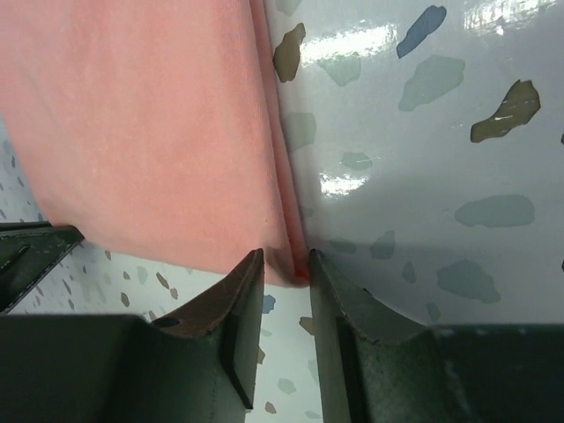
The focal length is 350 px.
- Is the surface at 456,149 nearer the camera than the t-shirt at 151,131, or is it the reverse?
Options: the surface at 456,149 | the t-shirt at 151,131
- the surface at 456,149
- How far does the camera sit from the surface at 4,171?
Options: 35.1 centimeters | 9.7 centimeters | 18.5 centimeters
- 35.1 centimeters
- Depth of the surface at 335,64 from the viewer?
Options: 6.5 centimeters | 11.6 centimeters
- 11.6 centimeters
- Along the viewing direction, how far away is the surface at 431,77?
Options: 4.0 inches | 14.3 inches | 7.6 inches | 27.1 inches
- 4.0 inches
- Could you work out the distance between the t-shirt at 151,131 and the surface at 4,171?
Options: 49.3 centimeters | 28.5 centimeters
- 28.5 centimeters
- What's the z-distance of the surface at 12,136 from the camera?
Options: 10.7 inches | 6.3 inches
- 10.7 inches
